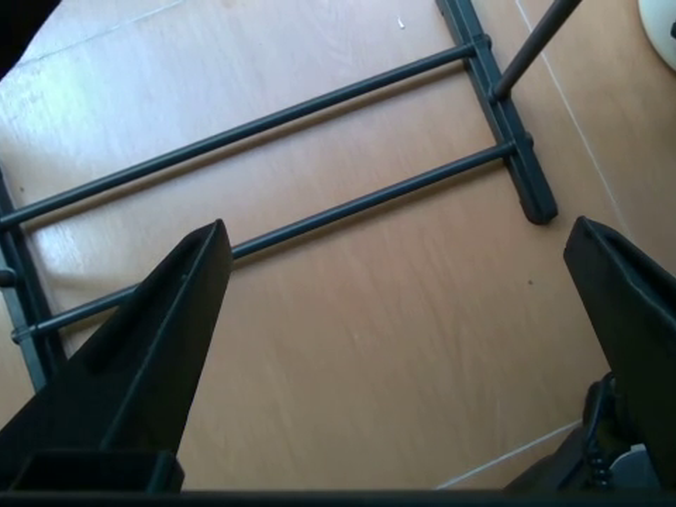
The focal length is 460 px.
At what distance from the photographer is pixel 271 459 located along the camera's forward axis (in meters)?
0.629

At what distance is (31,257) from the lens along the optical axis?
67.4cm

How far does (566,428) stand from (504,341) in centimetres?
14.6

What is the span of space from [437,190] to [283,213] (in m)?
0.221

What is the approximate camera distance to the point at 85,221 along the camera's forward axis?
0.674m

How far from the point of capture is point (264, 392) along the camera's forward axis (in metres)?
0.638

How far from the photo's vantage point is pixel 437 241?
0.640 metres

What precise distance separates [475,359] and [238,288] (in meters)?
0.346

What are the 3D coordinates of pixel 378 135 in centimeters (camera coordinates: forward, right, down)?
(65.5, 5.9, -16.9)

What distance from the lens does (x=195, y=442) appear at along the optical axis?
0.638 metres

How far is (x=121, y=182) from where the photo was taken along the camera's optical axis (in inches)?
26.04

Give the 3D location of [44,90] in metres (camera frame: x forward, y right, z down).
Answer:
(0.685, -0.425, -0.237)

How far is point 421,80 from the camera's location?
2.155 feet

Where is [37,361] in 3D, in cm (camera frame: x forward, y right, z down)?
(65.0, -41.3, 14.9)

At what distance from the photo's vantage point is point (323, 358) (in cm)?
63.7

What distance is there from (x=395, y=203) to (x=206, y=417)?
1.305 feet

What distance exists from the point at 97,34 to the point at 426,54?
48.0 centimetres

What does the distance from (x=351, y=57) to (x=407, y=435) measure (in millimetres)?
544
